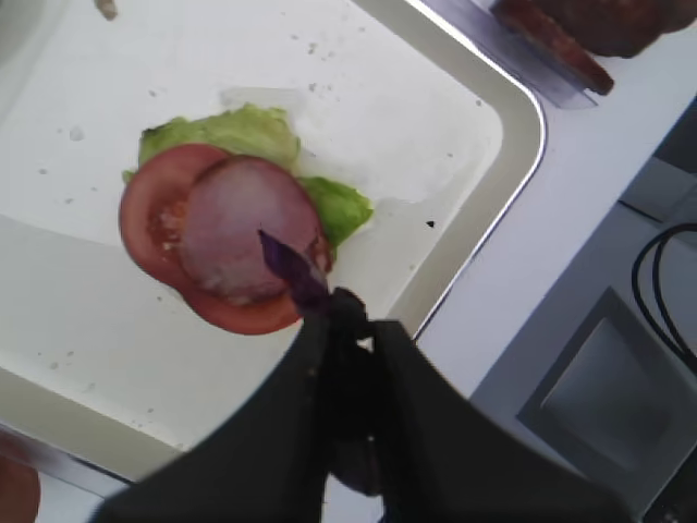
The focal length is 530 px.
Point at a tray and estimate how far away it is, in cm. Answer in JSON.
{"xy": [405, 114], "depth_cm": 25.5}
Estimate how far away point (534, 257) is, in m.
0.28
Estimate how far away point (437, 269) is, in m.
0.26
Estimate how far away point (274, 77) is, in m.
0.24
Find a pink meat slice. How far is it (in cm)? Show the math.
Location: (247, 195)
Opposite edges: (198, 285), (291, 177)
Size in pixels = √((291 − 198)² + (285 − 177)²) = 143 px
True size ≈ 6.0 cm
Depth = focal length × true size / size in pixels = 530 × 6.0 / 143 = 22.2 cm
